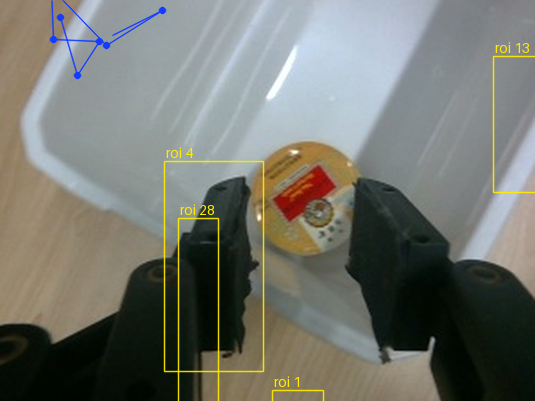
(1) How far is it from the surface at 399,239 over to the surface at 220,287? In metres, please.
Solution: 0.038
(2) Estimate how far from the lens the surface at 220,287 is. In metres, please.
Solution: 0.081
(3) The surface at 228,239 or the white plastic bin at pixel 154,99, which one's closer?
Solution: surface at 228,239
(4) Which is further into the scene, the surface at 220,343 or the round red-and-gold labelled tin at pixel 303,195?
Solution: round red-and-gold labelled tin at pixel 303,195
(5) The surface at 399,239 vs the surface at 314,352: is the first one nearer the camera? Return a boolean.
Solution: True
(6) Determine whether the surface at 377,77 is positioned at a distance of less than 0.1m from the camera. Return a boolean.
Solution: False
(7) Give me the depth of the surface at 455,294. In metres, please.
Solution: 0.069
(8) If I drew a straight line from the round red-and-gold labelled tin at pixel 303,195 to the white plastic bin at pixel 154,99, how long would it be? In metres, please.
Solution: 0.112
